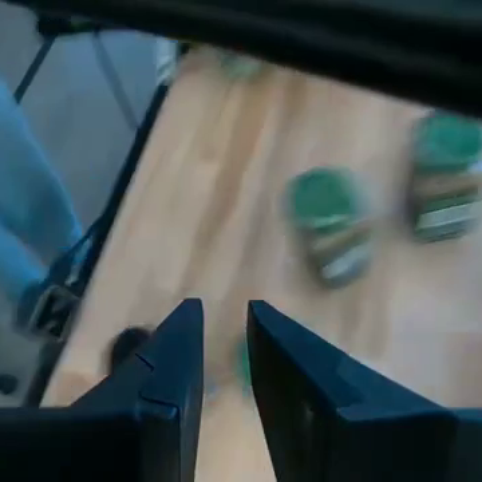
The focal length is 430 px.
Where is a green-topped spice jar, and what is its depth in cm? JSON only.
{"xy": [326, 196], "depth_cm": 27.0}
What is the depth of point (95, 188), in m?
0.510
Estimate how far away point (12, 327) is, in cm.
39.4
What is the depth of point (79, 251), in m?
0.459
